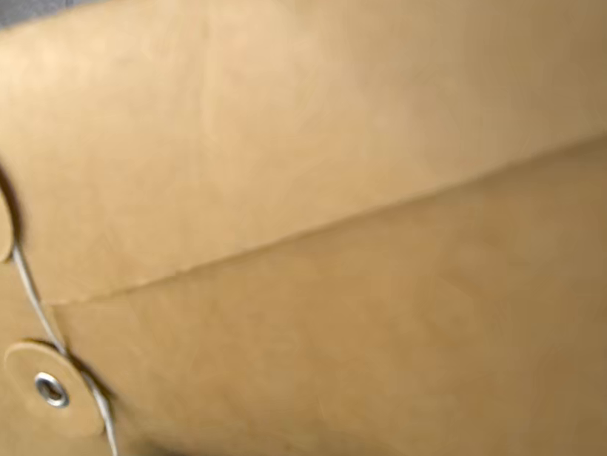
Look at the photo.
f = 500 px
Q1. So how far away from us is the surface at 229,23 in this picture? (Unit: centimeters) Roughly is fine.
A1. about 5 cm

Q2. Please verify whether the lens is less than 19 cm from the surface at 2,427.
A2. yes

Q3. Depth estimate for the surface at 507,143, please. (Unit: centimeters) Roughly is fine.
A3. about 5 cm

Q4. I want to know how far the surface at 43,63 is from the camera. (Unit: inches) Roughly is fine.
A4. about 2 in

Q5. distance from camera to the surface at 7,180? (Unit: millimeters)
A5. about 66 mm

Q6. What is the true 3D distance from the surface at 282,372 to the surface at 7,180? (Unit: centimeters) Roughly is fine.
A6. about 5 cm

